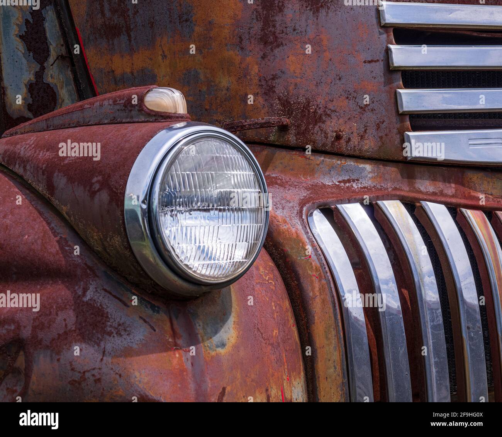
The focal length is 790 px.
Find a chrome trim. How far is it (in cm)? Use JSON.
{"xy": [423, 299], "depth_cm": 111.6}
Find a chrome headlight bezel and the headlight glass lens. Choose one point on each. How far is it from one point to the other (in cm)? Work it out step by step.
Chrome headlight bezel: at (146, 202), depth ≈ 90.0 cm
Headlight glass lens: at (210, 208), depth ≈ 92.9 cm
Offset across the image ≈ 7.1 cm
Depth offset = 92.9 - 90.0 = 2.9 cm
Straight-line distance = sqrt(offset across the image^2 + depth offset^2) = sqrt(7.1^2 + 2.9^2) = 7.7 cm
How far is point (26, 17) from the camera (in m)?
1.47
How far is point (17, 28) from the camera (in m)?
1.47
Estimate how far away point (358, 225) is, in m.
1.15
